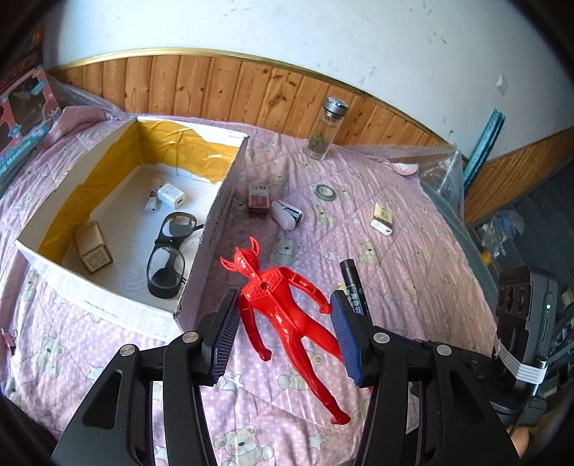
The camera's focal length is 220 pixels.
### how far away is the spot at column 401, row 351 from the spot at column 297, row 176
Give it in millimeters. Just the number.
492

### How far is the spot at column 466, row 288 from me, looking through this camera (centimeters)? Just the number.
46.2

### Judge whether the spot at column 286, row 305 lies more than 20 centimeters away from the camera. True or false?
false

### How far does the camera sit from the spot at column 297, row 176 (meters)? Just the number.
0.520

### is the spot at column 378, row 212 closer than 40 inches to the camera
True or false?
true

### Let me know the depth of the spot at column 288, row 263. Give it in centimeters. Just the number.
34.9

